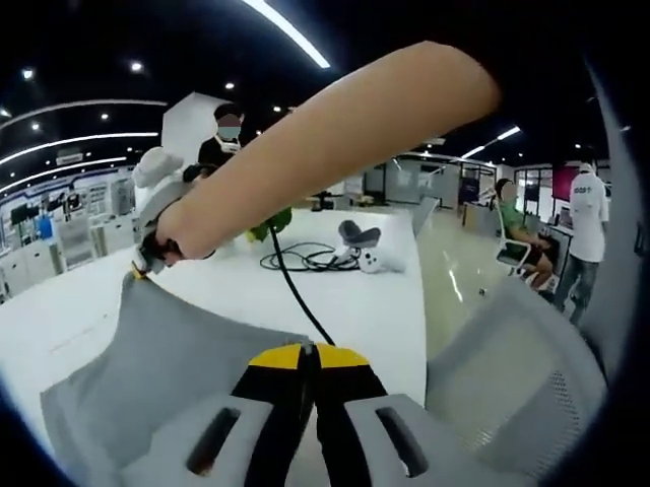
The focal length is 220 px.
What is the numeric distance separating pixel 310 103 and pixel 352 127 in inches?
1.22

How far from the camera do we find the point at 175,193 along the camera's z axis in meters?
0.183

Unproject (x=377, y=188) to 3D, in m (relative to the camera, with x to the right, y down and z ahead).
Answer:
(1.759, -1.713, 6.065)

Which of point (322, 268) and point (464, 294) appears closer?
point (322, 268)

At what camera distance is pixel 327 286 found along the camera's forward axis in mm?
504

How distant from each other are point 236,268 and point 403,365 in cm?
50.5

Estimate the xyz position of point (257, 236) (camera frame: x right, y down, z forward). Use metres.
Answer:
(-0.189, -0.028, 0.656)

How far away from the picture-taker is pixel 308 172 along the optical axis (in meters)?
0.119

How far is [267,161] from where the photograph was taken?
0.379 ft

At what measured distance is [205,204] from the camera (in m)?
0.136

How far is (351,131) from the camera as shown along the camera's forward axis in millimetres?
102

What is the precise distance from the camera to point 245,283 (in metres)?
0.502

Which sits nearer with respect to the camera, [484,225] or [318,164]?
[318,164]

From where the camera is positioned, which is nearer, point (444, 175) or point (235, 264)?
point (235, 264)

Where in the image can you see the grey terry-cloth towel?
[172,355]

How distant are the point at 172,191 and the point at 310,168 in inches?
6.29

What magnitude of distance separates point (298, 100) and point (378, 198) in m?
3.624

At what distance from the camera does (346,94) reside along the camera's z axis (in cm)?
9.5
